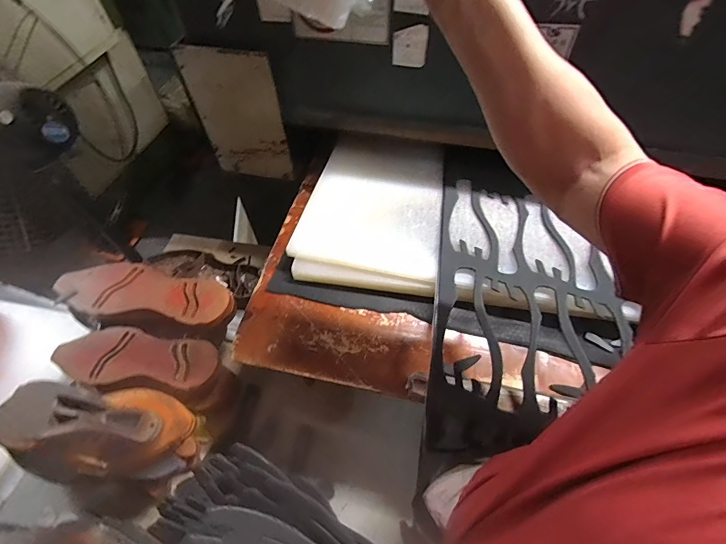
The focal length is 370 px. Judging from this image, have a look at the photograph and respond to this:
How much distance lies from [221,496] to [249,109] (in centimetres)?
61.7

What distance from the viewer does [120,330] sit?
64.7cm

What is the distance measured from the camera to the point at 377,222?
2.088 feet

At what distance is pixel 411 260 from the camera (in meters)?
0.596

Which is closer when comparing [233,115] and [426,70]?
[426,70]

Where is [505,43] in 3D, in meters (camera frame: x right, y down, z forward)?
(0.124, -0.199, 0.324)

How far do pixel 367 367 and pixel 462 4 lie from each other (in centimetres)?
43.9

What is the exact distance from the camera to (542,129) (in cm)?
34.2

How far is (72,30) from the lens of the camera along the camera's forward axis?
1.293m

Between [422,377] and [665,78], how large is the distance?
59.0 cm

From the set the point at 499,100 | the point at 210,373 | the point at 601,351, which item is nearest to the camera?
the point at 499,100

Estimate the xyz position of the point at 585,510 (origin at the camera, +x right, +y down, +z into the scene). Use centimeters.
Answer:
(14.7, 15.7, 24.4)

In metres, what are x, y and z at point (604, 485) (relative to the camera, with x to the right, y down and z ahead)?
(0.159, 0.140, 0.244)

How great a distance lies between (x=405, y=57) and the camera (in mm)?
580

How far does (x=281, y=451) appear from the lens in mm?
639

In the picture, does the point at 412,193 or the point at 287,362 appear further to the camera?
the point at 412,193

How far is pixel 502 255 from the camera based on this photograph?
58.1 cm

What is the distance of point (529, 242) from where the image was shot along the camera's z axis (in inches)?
23.33

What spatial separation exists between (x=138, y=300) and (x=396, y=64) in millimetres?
605

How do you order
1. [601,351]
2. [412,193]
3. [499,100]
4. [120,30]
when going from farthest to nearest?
[120,30]
[412,193]
[601,351]
[499,100]

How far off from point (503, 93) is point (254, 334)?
0.455m

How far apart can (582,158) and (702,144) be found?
41.4 centimetres

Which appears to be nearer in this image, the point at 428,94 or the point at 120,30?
the point at 428,94
